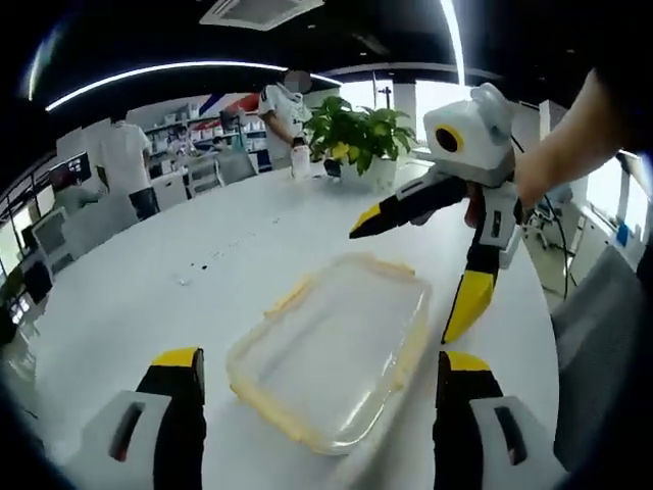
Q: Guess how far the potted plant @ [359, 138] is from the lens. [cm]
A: around 59.0 centimetres
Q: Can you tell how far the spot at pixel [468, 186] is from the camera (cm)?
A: around 17.1 centimetres
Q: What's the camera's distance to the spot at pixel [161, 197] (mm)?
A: around 2095 millimetres
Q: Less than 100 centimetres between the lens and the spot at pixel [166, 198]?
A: no
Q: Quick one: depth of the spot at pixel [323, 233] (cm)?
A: around 44.8 centimetres
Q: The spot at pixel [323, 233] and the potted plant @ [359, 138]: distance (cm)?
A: around 35.8 centimetres
